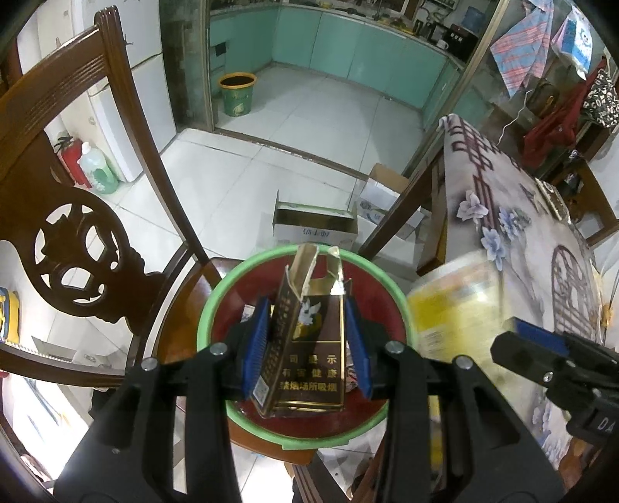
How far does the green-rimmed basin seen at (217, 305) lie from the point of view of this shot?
23.6 cm.
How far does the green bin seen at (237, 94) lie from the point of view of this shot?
129.2 cm.
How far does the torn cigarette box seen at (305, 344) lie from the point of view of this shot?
10.5 cm.
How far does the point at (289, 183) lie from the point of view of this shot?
120.1 cm.
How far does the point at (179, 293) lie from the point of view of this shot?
47.5 cm.
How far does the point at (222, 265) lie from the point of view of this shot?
52.7 cm.
